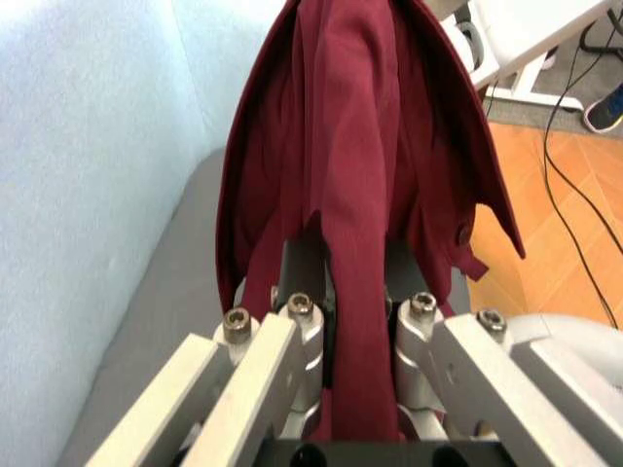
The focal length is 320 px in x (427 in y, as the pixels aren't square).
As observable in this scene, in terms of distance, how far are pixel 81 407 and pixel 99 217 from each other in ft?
0.76

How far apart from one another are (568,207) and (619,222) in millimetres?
164

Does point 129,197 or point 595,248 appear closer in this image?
point 129,197

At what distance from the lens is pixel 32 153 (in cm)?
39.4

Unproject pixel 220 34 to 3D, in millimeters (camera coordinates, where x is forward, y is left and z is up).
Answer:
(609, 171, 291)

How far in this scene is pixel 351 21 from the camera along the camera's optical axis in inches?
4.81

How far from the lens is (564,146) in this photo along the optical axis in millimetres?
1364

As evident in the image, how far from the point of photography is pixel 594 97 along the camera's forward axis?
4.941 feet

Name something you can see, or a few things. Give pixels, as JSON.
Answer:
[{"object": "garment", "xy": [355, 195]}]

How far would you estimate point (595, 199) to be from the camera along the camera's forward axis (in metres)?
1.21

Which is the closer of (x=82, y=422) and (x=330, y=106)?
(x=330, y=106)

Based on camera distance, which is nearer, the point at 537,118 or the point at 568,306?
the point at 568,306

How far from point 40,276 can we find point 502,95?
179.2 centimetres

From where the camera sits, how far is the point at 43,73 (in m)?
0.40

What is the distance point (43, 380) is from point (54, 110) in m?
0.28

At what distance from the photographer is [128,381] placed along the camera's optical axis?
52.1cm

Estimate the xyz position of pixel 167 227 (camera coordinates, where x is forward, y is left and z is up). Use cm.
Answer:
(67.4, 30.0, 1.3)

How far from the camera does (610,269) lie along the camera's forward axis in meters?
1.06
